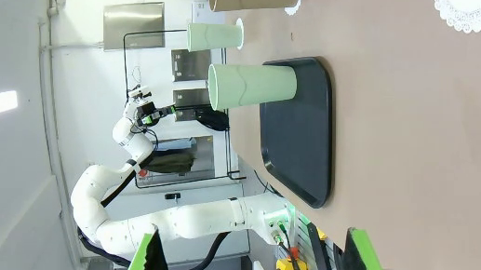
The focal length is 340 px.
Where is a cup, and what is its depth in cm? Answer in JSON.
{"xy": [236, 85], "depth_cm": 58.8}
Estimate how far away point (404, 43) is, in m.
0.342
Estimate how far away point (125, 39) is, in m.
3.922
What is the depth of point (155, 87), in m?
4.158
